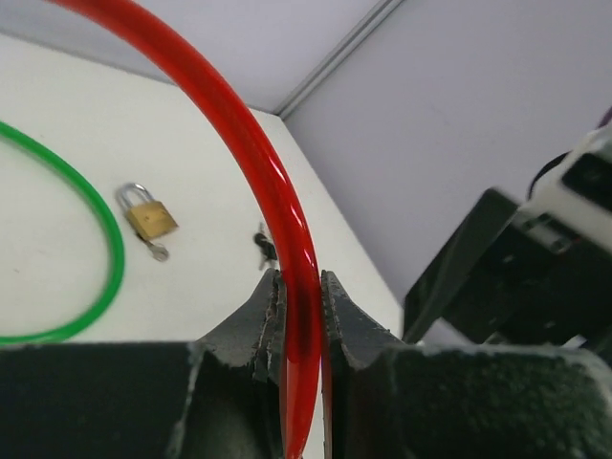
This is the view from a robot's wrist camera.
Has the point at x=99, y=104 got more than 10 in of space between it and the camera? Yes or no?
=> yes
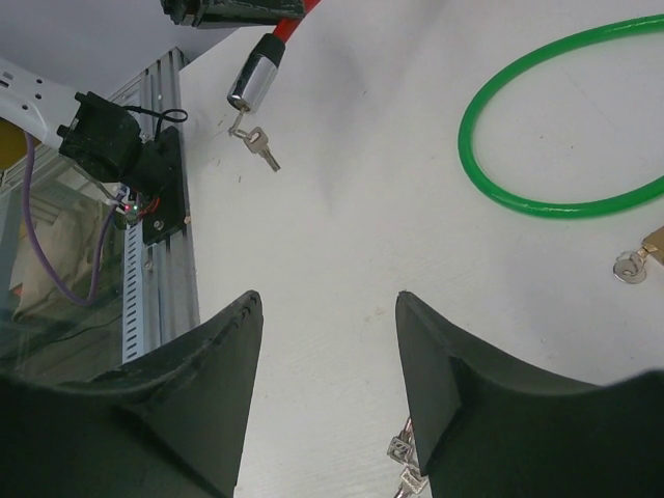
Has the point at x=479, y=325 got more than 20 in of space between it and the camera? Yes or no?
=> no
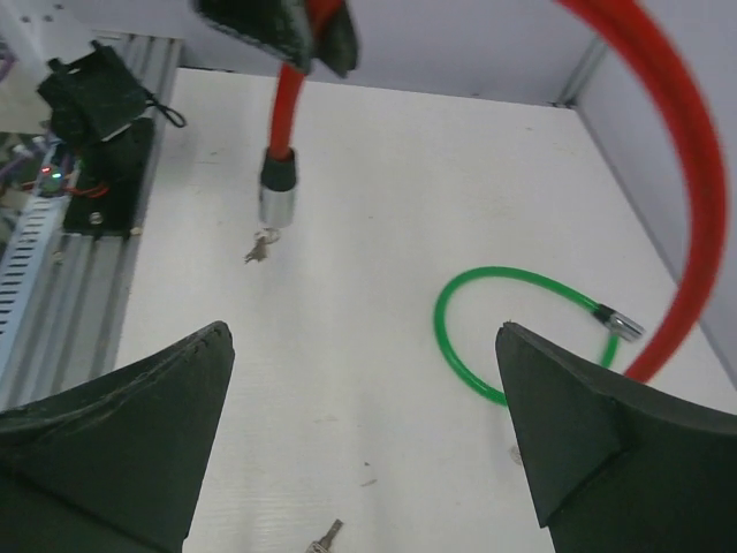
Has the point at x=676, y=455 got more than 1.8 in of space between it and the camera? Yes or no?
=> yes
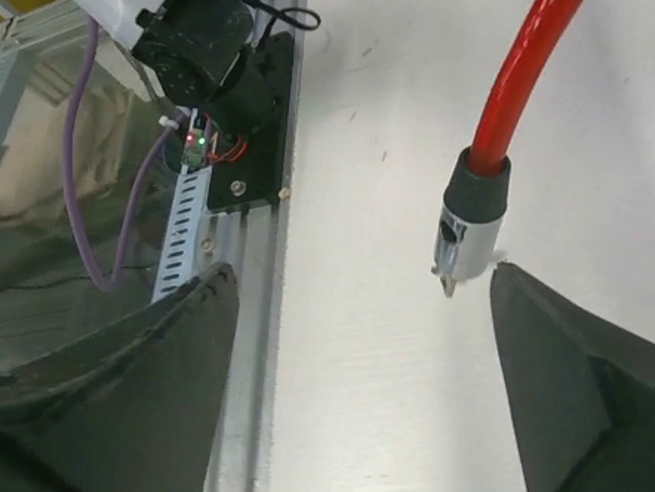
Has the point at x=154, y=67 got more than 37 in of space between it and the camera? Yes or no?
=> no
